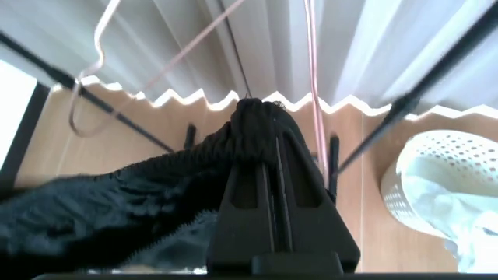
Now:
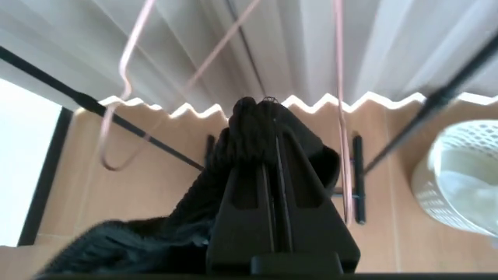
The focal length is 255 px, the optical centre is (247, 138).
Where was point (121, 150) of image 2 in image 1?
[98, 132]
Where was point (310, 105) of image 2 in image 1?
[293, 103]
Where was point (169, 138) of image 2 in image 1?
[149, 124]
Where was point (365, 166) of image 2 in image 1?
[339, 166]
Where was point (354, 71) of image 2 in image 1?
[336, 73]
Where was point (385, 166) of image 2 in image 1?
[358, 167]
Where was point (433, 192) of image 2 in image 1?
[397, 195]
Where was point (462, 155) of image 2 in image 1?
[428, 162]
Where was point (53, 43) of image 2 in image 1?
[30, 14]
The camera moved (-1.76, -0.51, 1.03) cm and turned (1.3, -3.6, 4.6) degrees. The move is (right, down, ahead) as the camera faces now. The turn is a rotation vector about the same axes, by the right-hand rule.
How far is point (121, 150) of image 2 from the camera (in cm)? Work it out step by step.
Match in image 1: (98, 132)
Lens distortion: small
With the camera's turn undone = (98, 132) rotated by (-1.3, 3.6, -4.6) degrees = (119, 149)
Disparity in x = 119 - 121 = -2 px, too small to triangulate
Depth ~ 153.7 cm
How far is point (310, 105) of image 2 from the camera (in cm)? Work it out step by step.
Match in image 1: (293, 103)
Lens distortion: small
With the camera's turn undone = (293, 103) rotated by (-1.3, 3.6, -4.6) degrees = (307, 104)
Disparity in x = 307 - 310 = -3 px, too small to triangulate
Depth ~ 128.7 cm
